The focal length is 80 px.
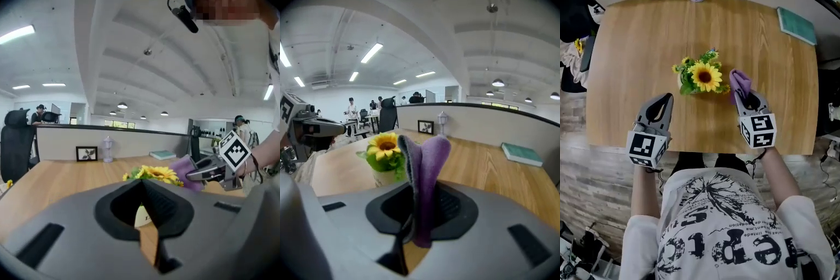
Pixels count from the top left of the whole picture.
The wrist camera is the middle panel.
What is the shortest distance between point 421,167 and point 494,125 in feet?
1.909

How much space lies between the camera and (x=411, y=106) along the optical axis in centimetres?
73.3

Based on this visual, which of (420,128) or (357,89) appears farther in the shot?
(357,89)

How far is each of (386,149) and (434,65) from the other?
5.009m

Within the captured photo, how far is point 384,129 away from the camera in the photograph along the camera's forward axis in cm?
117.0

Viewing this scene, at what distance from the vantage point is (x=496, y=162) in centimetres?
29.0

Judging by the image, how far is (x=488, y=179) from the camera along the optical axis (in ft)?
0.724

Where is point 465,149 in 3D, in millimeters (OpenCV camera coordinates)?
(256, 52, 429)

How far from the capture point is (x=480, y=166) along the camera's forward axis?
288 millimetres

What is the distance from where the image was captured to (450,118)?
1.859ft

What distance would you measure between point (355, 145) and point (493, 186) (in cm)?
77.9

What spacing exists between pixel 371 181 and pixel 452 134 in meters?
0.575

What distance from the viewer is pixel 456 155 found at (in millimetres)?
376

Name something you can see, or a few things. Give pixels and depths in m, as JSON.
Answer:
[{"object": "plant", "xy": [384, 154], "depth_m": 0.137}, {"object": "cloth", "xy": [426, 170], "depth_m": 0.084}]

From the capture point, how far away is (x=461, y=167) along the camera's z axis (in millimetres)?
296

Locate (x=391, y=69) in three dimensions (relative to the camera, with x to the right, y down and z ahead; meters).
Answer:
(-1.599, -3.891, 3.605)

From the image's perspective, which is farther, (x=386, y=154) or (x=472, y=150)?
(x=472, y=150)

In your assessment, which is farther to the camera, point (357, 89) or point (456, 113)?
point (357, 89)
